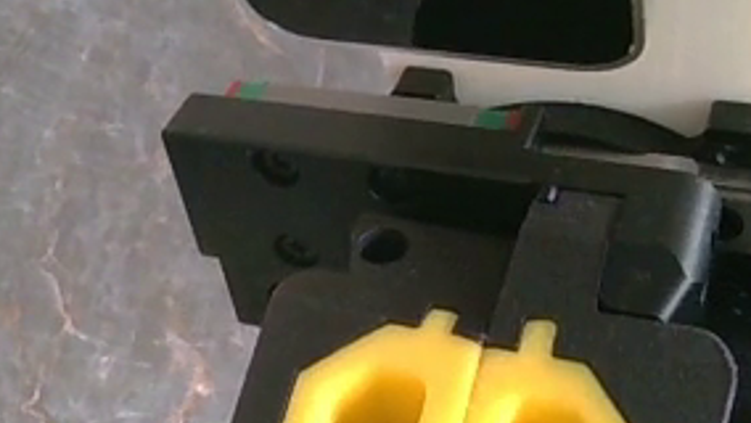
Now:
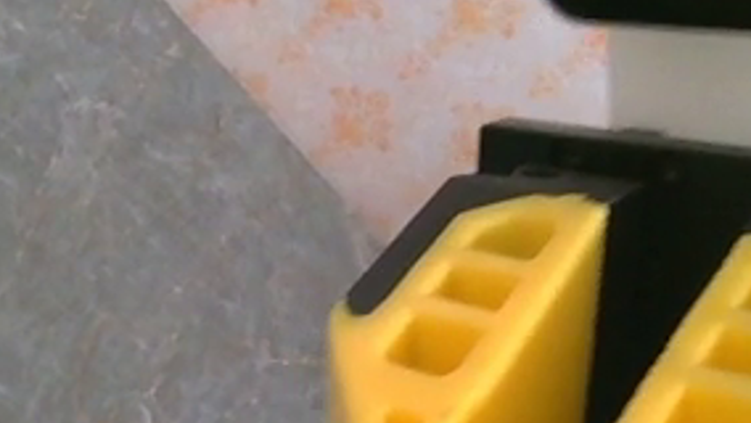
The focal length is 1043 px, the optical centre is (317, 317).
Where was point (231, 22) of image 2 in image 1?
out of view
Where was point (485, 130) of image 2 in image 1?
moved
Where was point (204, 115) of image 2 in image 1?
out of view
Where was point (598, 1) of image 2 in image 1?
moved
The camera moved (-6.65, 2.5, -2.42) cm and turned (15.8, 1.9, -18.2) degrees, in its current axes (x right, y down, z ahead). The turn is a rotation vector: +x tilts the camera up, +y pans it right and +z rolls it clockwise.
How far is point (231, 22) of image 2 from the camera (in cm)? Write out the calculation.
Same point in image 1: out of view, so can't triangulate
Depth ≈ 77.7 cm
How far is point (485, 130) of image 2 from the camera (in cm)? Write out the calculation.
Same point in image 1: it moved, so can't triangulate
Depth ≈ 17.2 cm
